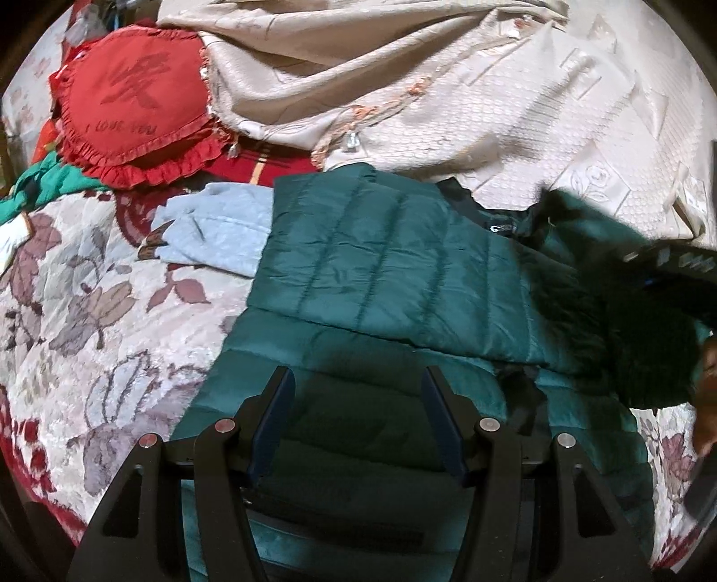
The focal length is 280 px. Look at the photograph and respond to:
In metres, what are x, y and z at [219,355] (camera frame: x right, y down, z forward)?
(-0.097, 0.038, 0.172)

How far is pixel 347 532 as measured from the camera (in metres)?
0.106

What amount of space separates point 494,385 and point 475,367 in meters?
0.022

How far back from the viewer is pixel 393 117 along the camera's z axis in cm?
32.3

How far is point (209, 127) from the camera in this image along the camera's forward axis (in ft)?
1.075

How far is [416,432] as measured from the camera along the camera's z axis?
0.499 feet

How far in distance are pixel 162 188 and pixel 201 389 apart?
36.4 centimetres

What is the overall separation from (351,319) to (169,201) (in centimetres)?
31.5

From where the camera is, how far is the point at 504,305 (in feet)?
0.723

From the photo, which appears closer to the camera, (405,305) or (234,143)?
(405,305)

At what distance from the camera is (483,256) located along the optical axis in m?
0.245

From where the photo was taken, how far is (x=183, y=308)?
22.4 cm

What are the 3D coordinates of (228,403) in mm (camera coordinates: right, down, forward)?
(-77, 61, 142)

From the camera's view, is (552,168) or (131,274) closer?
(131,274)

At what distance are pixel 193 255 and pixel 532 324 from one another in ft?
1.105

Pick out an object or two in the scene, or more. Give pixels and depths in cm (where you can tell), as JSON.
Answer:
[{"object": "red heart-shaped cushion", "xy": [135, 117]}, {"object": "teal quilted puffer jacket", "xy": [381, 251], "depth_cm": 23.0}]

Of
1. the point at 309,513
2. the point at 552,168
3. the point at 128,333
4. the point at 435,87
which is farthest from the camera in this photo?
the point at 552,168

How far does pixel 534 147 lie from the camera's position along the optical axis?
0.997ft
